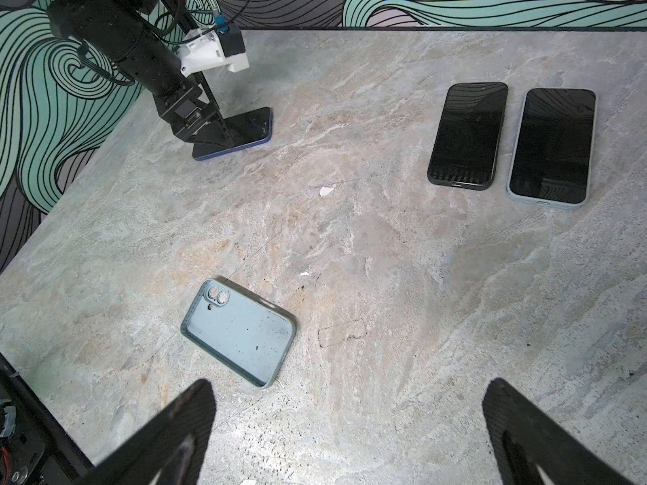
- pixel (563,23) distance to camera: 35.5 centimetres
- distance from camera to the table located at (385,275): 30.7 centimetres
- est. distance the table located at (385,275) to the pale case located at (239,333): 18.8 centimetres
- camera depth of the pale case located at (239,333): 34.3 centimetres
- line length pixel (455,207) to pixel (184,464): 31.1 centimetres
